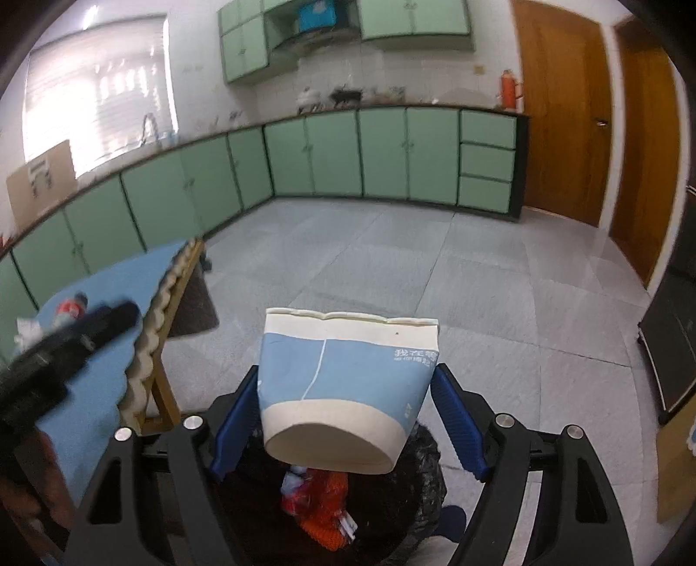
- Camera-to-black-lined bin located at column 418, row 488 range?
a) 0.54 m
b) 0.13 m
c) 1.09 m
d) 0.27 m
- d
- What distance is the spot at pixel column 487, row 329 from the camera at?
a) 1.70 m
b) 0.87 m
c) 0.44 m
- b
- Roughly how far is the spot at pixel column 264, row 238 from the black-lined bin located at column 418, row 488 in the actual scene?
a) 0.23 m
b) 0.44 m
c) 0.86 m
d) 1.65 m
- d
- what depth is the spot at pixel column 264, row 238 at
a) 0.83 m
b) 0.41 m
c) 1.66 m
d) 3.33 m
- c
